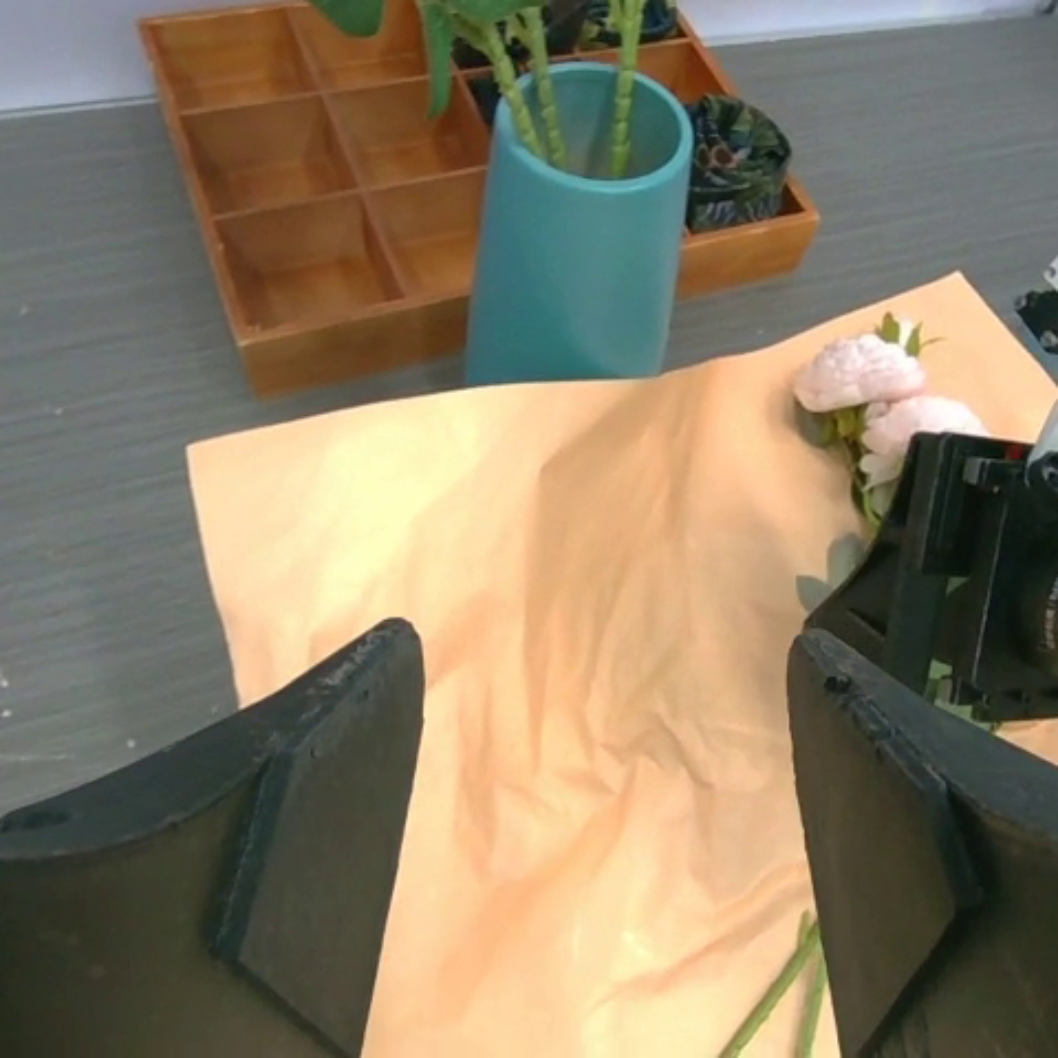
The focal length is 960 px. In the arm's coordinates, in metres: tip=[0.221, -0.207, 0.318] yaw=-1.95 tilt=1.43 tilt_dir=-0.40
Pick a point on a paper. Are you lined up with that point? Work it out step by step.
Paper: pixel (594, 523)
Where the gripper would land if lowered vertically: (487, 926)
Error right in the picture ~ 0.032 m
Error up in the picture ~ 0.162 m
Picture right, in the arm's axes = (cos(yaw), sin(yaw)) = (cos(-1.95), sin(-1.95)) = (-0.370, -0.929)
Picture up, in the arm's axes = (-sin(yaw), cos(yaw)) = (0.929, -0.370)
Move = error right * picture right + error up * picture up = 0.032 * (-0.370, -0.929) + 0.162 * (0.929, -0.370) = (0.139, -0.090) m
Target = tip + move = (0.221, -0.207) + (0.139, -0.090) = (0.360, -0.297) m
Length of the move = sqrt(0.139**2 + (-0.090)**2) = 0.166 m
Lined up (within 0.02 m)? 0.166 >= 0.02, so no
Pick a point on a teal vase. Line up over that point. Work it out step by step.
Teal vase: pixel (580, 230)
Where the gripper would land if lowered vertically: (487, 926)
Error right in the picture ~ 0.006 m
Error up in the picture ~ 0.204 m
Picture right, in the arm's axes = (cos(yaw), sin(yaw)) = (cos(-1.95), sin(-1.95)) = (-0.370, -0.929)
Picture up, in the arm's axes = (-sin(yaw), cos(yaw)) = (0.929, -0.370)
Move = error right * picture right + error up * picture up = 0.006 * (-0.370, -0.929) + 0.204 * (0.929, -0.370) = (0.187, -0.081) m
Target = tip + move = (0.221, -0.207) + (0.187, -0.081) = (0.408, -0.288) m
Length of the move = sqrt(0.187**2 + (-0.081)**2) = 0.204 m
Already lined up (within 0.02 m)? 0.204 >= 0.02, so no
